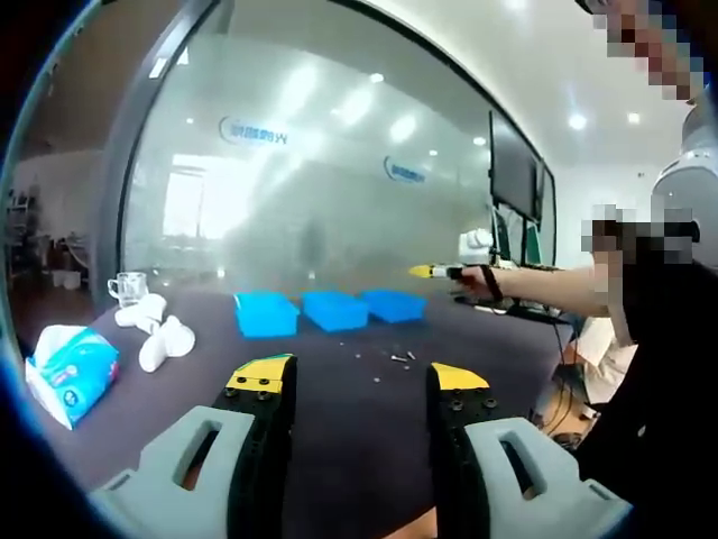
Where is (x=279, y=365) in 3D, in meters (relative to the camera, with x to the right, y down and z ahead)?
(-0.038, 0.045, 0.094)

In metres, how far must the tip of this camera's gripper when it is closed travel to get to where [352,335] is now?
0.40

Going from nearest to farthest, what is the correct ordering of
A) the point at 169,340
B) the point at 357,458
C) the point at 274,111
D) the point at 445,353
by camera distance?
1. the point at 357,458
2. the point at 169,340
3. the point at 445,353
4. the point at 274,111

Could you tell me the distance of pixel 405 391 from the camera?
29.1cm

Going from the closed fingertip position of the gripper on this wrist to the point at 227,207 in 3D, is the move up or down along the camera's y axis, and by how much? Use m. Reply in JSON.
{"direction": "up", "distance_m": 0.220}

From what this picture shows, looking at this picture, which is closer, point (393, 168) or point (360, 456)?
point (360, 456)

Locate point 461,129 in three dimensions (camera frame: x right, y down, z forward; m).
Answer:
(0.576, -0.805, 1.190)

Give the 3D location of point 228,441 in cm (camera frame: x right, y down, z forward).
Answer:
(-4.0, 5.2, 4.6)

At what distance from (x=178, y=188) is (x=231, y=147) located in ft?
0.68

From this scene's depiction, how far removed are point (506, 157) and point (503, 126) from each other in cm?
15.8

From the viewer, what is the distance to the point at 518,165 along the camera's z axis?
90.6 centimetres

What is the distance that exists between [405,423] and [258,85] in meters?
0.97

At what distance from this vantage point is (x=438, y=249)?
3.701ft

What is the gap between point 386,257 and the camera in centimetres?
95.6

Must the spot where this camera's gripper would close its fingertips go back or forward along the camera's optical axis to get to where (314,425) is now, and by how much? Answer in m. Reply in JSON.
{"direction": "forward", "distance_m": 0.085}

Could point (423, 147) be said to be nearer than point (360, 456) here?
No

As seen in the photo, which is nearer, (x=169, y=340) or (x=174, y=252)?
(x=169, y=340)

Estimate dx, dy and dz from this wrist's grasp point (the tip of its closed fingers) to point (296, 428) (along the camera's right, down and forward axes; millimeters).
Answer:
(-70, 123, 75)

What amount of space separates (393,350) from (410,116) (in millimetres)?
1021

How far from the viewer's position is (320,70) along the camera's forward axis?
69.7 cm

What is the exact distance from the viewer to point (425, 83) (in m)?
1.00

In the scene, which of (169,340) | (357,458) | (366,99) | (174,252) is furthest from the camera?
(366,99)

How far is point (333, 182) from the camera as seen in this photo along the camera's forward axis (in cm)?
79.6

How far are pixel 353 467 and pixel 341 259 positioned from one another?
0.72 meters

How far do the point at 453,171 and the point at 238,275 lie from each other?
1.14 m

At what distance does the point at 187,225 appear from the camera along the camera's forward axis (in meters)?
0.56

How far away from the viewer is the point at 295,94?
0.67 m
